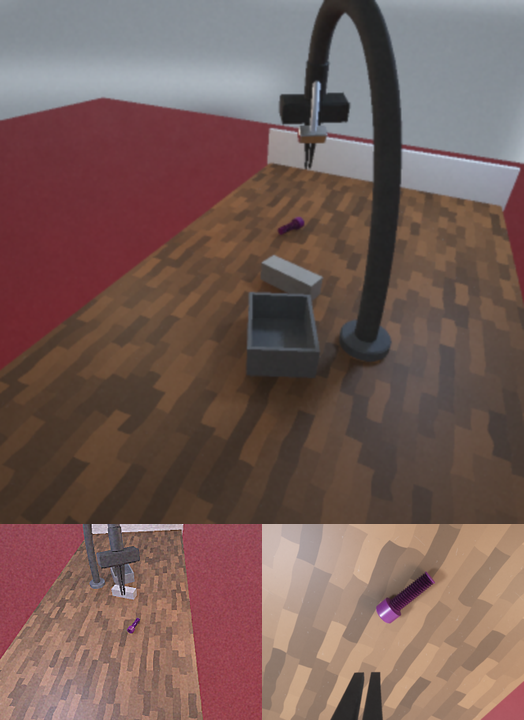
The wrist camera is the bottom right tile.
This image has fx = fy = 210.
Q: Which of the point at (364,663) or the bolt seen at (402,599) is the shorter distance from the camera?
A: The bolt seen at (402,599)
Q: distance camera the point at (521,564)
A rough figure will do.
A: Roughly 26 cm
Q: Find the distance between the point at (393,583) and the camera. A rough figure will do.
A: Roughly 28 cm
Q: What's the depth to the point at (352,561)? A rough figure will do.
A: Roughly 27 cm
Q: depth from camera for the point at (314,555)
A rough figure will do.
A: Roughly 27 cm
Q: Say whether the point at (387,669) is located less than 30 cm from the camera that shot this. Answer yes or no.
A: No
